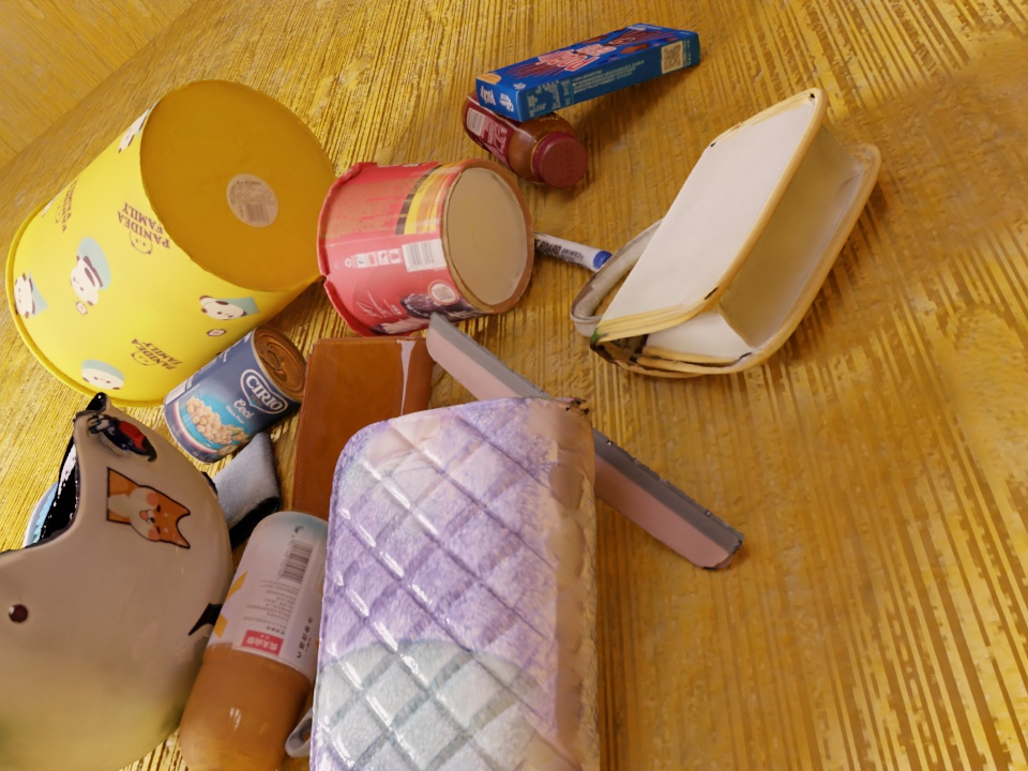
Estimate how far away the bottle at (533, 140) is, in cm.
81.4
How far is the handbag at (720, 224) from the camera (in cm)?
58.4
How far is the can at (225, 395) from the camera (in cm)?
83.6
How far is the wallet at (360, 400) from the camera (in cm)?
66.0
